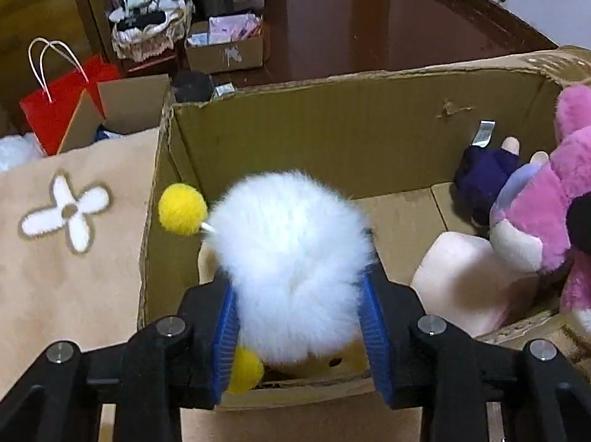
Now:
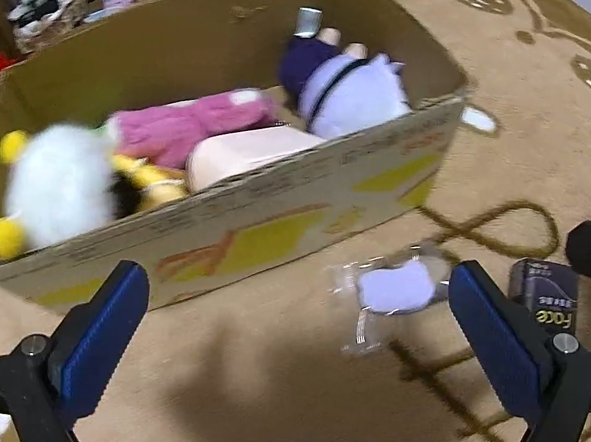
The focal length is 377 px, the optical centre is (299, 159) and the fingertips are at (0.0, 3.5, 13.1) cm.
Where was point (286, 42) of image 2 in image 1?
[464, 149]
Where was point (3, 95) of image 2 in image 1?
[170, 139]
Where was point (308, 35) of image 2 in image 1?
[484, 145]
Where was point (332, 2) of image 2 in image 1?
[523, 114]
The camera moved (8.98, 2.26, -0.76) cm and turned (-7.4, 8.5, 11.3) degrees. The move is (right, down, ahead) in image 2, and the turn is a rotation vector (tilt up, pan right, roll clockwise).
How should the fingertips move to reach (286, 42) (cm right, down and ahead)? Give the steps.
Match in image 1: (464, 149)
Lens distortion: too large to triangulate
Depth ~ 26.5 cm
Right of the camera ~ -0.9 cm
Down from the camera ~ -8.5 cm
From the fingertips = (right, down, depth) - fingertips = (-0.9, -8.5, 26.5) - (0.0, 3.5, 13.1) = (-0.9, -12.0, 13.4) cm
Between the fingers? no
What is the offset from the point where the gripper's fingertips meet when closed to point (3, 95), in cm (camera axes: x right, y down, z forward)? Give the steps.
Match in image 1: (170, 139)
Lens distortion: too large to triangulate
Depth ~ 17.6 cm
Right of the camera ~ -18.2 cm
Down from the camera ~ -3.9 cm
From the fingertips = (right, down, depth) - fingertips = (-18.2, -3.9, 17.6) - (0.0, 3.5, 13.1) = (-18.2, -7.4, 4.5) cm
Between the fingers? no
